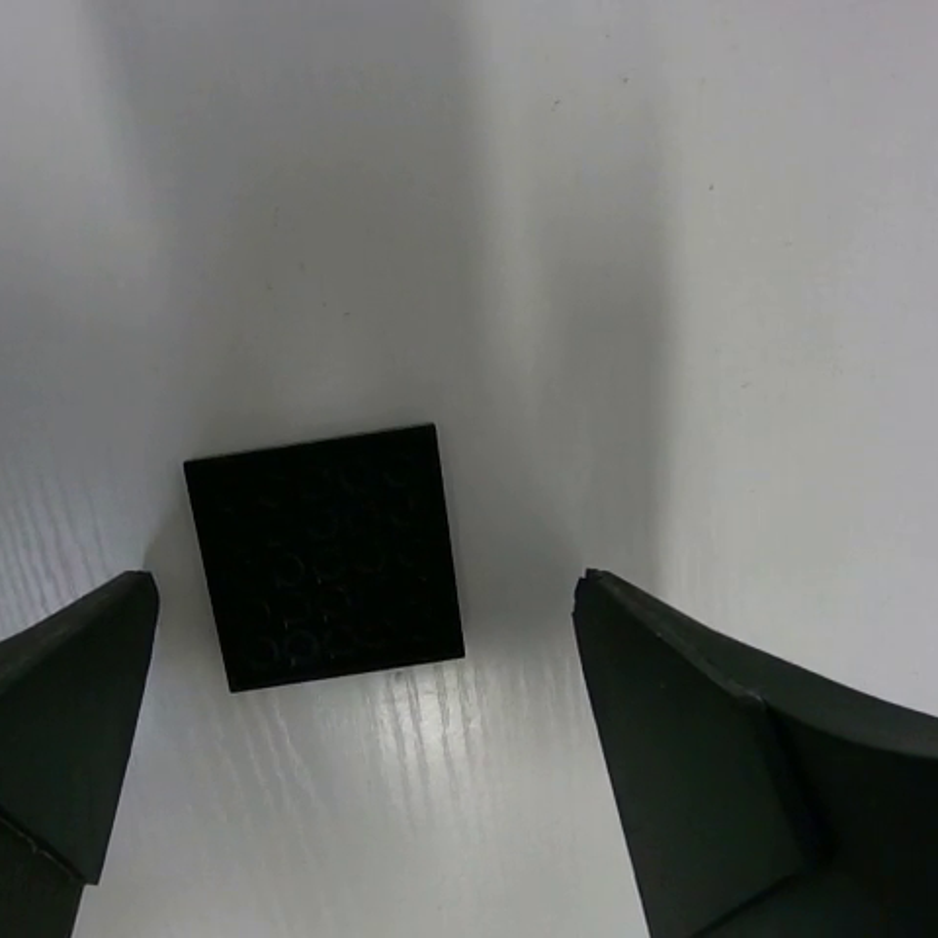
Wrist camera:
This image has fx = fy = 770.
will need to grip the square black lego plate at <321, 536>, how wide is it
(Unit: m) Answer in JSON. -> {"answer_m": 0.048}
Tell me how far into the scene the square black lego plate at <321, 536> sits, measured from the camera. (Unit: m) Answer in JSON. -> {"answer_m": 0.151}
